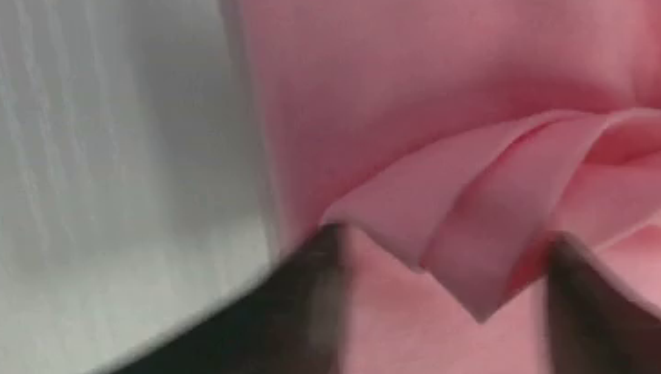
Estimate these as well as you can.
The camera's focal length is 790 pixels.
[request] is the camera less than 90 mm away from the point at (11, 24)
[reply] no
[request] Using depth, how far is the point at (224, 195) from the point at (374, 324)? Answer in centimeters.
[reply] Roughly 6.3 cm in a straight line.
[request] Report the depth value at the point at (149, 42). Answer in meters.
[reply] I'd say 0.136 m.
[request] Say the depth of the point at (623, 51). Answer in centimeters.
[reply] It's 16.5 cm away.
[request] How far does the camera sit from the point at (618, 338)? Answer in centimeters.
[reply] Maybe 9.0 cm.
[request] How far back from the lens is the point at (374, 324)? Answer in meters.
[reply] About 0.099 m from the camera.
